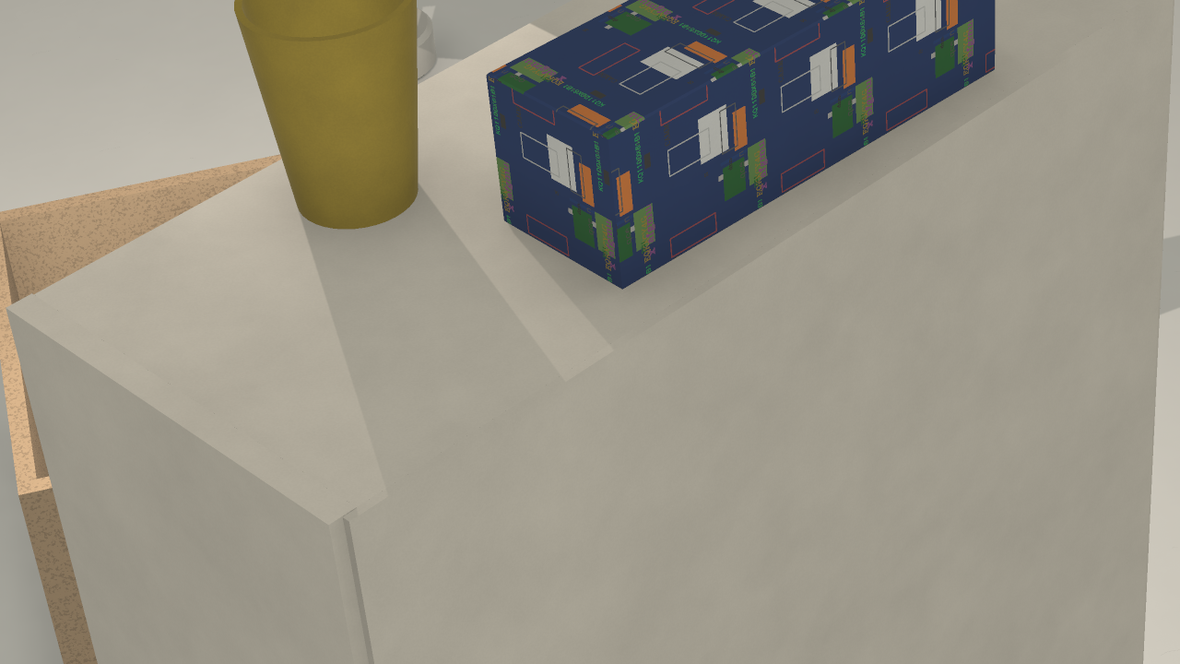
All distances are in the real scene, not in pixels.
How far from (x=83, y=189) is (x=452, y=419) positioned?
3.955 feet

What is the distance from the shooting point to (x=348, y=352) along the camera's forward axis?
1.01 m

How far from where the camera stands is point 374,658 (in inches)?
38.25

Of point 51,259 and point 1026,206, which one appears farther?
point 51,259

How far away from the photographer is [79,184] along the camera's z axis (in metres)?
2.13

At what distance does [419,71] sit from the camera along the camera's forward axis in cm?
220.5

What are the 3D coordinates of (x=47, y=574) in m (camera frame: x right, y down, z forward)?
(-0.312, 0.139, 1.587)

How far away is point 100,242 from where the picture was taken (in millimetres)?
1808

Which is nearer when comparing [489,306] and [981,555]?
[489,306]

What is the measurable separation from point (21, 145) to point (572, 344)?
1.27 m

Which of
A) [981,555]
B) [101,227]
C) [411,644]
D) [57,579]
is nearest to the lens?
[411,644]

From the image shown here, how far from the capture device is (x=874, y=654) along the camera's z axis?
121.3cm

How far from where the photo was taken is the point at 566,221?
103.7cm

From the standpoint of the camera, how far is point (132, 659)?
1.13 metres

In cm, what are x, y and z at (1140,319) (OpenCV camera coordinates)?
(25.2, -0.6, 126.4)

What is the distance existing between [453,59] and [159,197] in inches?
19.05

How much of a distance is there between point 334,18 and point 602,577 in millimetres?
243
